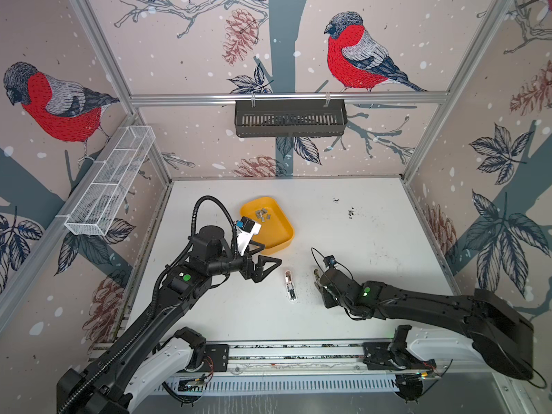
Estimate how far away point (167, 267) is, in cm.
56.5
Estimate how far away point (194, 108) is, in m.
1.005
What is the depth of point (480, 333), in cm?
41.5
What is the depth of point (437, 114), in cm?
99.4
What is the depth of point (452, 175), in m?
0.933
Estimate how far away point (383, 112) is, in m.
1.013
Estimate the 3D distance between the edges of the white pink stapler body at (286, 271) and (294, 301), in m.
0.103
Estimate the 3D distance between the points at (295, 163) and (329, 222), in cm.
34.0
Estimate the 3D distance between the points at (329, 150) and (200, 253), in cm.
82.5
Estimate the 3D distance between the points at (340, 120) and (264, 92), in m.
0.311
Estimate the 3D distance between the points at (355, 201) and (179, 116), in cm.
84.3
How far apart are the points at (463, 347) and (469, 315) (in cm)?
10.3
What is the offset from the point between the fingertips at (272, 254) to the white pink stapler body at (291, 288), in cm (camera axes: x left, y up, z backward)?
-6.3, -15.4, -16.1
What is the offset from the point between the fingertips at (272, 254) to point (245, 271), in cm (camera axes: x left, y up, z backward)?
6.8, -2.7, 7.7
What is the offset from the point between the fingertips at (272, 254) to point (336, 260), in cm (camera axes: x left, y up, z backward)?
-19.8, -3.7, -7.5
